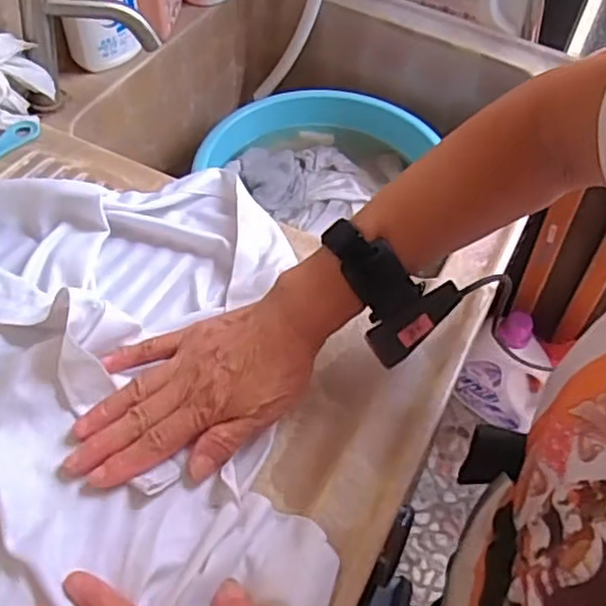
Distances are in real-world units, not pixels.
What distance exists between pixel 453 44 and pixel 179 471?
695 millimetres

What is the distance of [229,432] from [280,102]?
62.5 cm

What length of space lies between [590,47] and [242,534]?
3.060 feet

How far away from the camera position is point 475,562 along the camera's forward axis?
43.4 centimetres

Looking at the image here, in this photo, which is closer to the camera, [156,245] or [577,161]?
[577,161]

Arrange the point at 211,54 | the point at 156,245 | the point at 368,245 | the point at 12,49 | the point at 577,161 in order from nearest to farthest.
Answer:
the point at 577,161 < the point at 368,245 < the point at 156,245 < the point at 12,49 < the point at 211,54

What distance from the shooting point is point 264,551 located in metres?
0.429

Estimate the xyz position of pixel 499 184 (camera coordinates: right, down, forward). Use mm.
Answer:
(122, -77, 418)

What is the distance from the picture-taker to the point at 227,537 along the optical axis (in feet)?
1.407

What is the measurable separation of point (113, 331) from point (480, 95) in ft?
2.119

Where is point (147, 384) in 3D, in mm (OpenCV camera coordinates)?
(-106, 50, 478)

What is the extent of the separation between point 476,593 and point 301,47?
0.818 metres

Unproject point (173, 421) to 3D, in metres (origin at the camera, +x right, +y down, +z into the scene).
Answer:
(-0.084, 0.071, 0.458)

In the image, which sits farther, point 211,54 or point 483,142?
point 211,54

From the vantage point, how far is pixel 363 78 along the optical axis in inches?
38.42

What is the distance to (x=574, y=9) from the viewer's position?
0.944 meters

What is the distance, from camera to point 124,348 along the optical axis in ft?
1.637

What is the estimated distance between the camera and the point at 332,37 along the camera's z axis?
37.98 inches

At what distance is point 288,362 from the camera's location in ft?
1.515

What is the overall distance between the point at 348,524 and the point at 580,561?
0.585 feet

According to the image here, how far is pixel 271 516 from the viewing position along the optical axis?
0.443 meters

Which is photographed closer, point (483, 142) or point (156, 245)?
point (483, 142)

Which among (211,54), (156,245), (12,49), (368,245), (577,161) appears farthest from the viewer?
(211,54)
